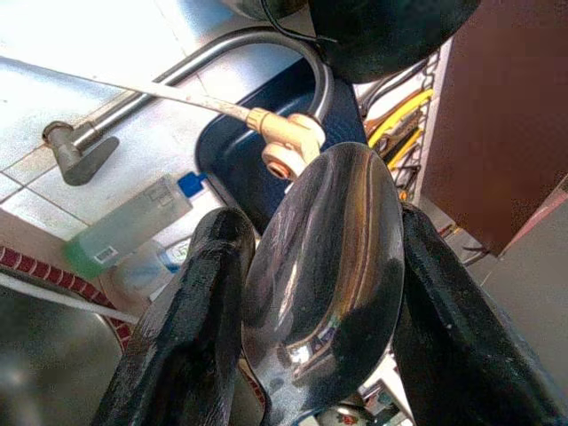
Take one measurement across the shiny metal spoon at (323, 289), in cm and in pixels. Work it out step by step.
True size: about 6.3 cm
Opposite edges: (319, 409), (328, 149)
Size in pixels = sqrt((328 - 319)^2 + (409 - 149)^2) = 260 px
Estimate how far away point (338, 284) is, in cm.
6.8
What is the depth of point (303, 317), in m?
0.069
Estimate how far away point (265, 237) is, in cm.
9.5
